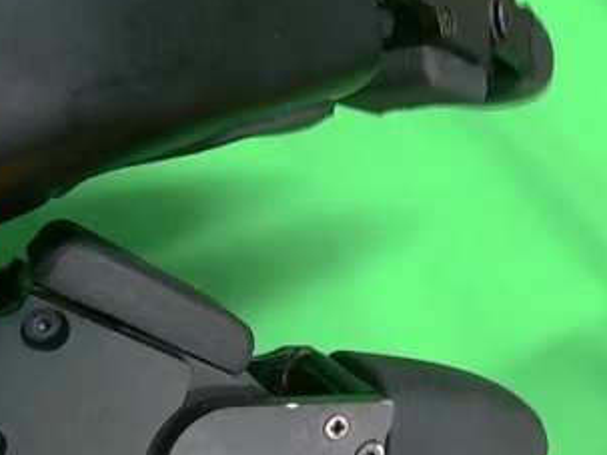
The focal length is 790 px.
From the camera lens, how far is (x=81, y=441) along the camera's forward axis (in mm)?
104

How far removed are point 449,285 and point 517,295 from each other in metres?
0.03

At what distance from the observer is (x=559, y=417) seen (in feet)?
0.96

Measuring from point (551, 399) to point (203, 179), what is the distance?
15.8 centimetres

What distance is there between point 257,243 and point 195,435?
5.58 inches

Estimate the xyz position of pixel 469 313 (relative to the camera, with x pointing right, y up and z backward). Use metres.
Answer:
(0.061, -0.032, -0.285)

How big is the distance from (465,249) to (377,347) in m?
0.06

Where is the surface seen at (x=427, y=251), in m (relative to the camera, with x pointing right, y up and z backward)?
(0.045, -0.009, -0.283)

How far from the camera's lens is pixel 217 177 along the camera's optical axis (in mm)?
251

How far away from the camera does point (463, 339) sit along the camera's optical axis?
0.28m

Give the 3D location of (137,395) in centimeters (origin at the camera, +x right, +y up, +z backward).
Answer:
(-2.2, -2.3, -10.8)

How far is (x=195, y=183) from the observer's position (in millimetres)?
246

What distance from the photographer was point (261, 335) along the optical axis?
0.796 feet

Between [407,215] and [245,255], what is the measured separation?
67 millimetres

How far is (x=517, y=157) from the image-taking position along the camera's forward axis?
1.042ft

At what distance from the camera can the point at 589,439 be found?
29.9 cm

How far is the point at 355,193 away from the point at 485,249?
5.9 centimetres

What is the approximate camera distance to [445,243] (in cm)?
28.8
